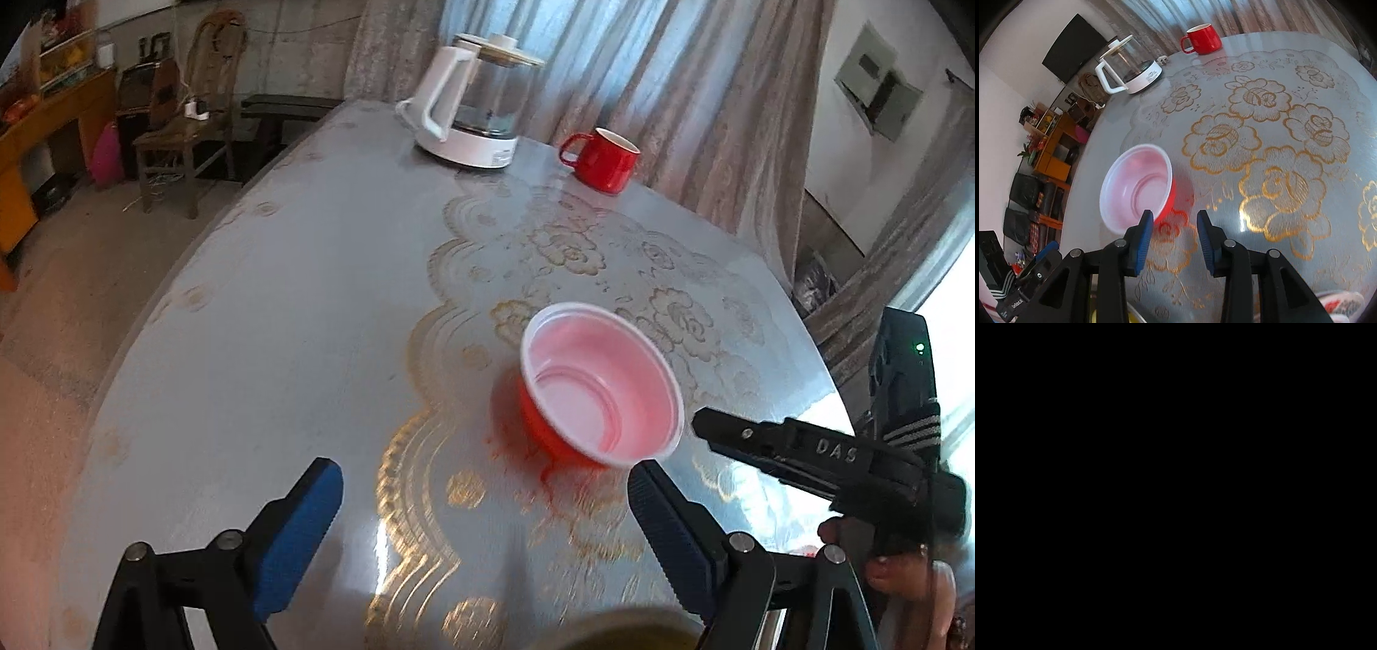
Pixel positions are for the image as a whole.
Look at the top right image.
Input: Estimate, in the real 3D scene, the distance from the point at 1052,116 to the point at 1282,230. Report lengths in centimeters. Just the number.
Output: 336.7
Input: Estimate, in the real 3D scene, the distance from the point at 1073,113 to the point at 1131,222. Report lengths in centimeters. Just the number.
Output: 269.3
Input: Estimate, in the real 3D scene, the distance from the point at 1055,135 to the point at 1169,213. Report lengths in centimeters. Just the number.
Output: 286.0
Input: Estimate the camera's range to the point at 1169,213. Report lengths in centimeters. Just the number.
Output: 19.1
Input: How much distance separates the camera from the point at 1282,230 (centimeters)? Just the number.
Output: 11.8
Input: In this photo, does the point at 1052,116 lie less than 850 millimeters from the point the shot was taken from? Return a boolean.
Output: false
